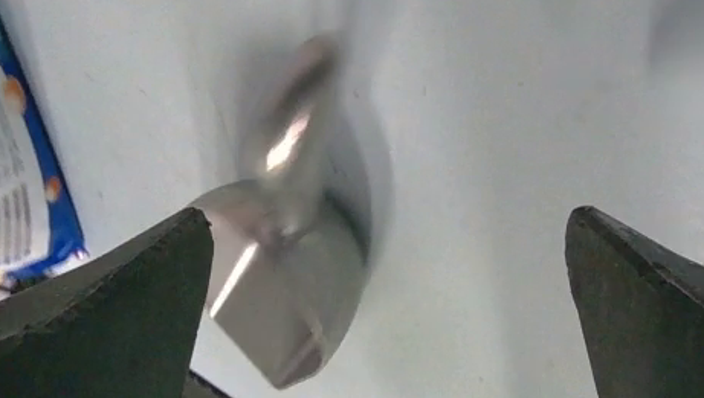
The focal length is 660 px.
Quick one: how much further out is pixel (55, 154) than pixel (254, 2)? 238 millimeters
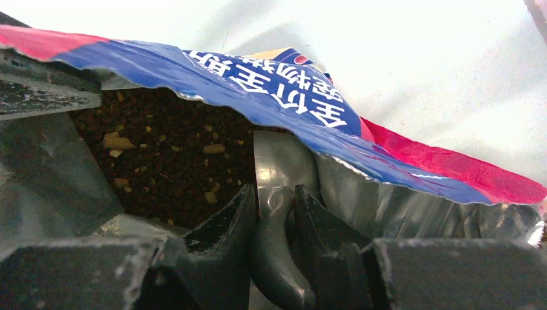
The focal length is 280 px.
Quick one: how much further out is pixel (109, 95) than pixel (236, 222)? 152 millimeters
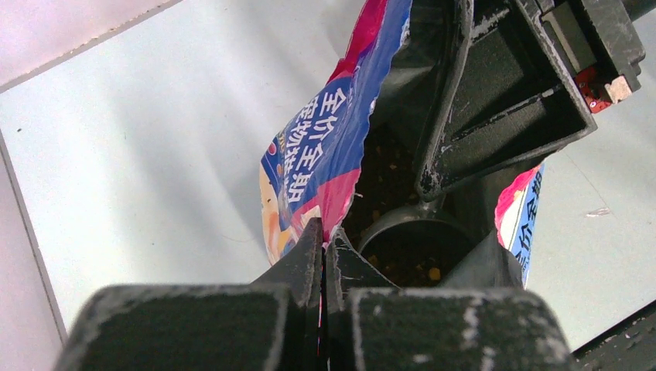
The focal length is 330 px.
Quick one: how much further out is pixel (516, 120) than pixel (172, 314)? 118 millimeters
